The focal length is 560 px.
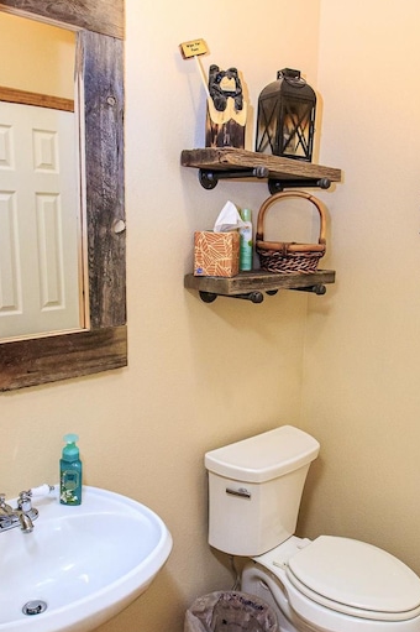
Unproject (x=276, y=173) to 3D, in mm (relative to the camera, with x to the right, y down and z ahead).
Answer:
(214, -446, 1806)

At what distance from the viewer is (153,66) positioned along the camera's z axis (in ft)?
5.38

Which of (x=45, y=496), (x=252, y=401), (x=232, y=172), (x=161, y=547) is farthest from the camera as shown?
(x=252, y=401)

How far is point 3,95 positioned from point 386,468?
1.71 metres

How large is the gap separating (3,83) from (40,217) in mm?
308

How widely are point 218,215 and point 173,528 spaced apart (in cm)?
105

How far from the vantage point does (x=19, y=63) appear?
4.62 ft

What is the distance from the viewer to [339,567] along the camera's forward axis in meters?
1.76

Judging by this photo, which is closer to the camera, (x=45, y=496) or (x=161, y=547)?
(x=161, y=547)

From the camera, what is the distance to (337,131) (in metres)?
2.12

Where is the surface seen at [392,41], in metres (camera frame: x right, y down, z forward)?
(0.62, -0.93, 1.93)

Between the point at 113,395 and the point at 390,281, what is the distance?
1.05 meters

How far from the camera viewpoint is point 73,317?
1.55m

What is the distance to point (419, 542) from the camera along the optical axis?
1966mm

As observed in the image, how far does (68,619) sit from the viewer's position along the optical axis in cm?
104

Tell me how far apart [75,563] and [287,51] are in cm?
177

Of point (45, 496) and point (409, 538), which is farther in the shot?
point (409, 538)

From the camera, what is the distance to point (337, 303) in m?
2.17

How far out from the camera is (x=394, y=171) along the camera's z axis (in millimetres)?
1955

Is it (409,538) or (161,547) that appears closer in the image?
(161,547)

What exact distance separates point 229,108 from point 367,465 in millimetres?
1371

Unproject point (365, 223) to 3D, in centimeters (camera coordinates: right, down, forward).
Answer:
(57, -34, 206)

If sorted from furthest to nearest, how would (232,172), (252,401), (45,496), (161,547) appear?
(252,401), (232,172), (45,496), (161,547)
